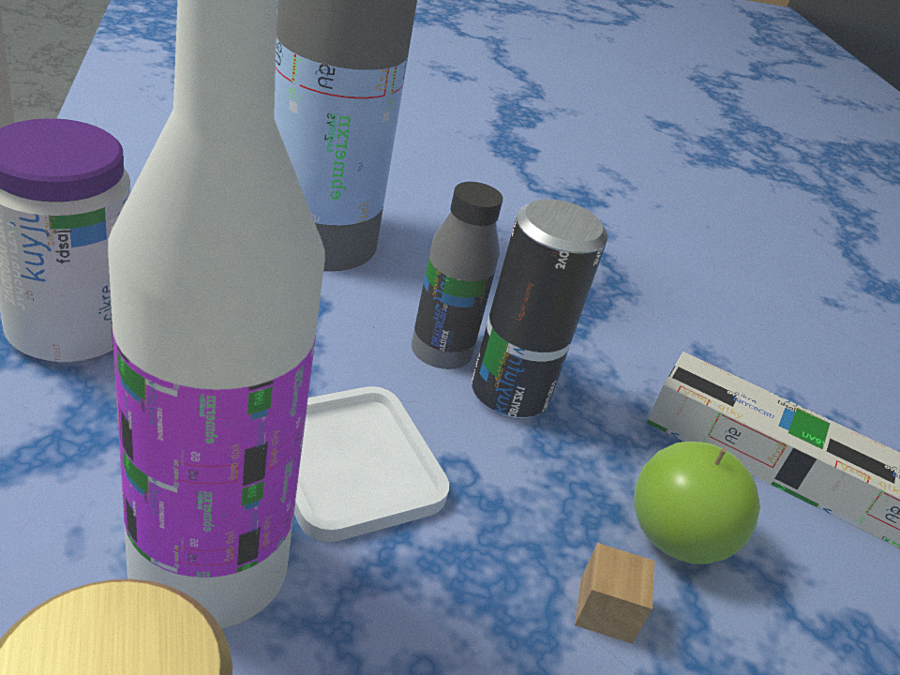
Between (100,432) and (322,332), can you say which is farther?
(322,332)

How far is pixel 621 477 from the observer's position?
0.53m

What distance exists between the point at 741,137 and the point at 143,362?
2.839 feet

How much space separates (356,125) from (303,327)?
0.948ft

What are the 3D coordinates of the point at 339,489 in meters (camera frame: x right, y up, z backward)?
(-0.060, -0.083, -0.476)

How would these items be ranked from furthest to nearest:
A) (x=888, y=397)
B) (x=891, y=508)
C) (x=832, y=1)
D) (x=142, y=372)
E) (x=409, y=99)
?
(x=832, y=1) → (x=409, y=99) → (x=888, y=397) → (x=891, y=508) → (x=142, y=372)

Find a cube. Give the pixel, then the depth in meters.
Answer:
(615, 593), 0.422 meters

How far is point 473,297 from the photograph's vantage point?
545mm

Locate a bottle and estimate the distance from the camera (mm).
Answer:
(458,277), 534 mm

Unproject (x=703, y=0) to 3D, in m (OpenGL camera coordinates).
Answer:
(0.428, 0.568, -1.467)

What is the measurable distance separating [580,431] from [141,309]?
0.33m

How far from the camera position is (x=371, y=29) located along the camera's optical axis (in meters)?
0.54

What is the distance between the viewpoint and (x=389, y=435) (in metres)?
0.52

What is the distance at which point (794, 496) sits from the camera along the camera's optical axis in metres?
0.55

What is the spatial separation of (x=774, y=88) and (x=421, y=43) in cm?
48.8

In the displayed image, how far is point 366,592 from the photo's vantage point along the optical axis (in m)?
0.43

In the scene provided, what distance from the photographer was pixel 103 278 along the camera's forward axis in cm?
48.9

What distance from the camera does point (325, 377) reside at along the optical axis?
0.55m

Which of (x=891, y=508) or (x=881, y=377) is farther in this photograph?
(x=881, y=377)
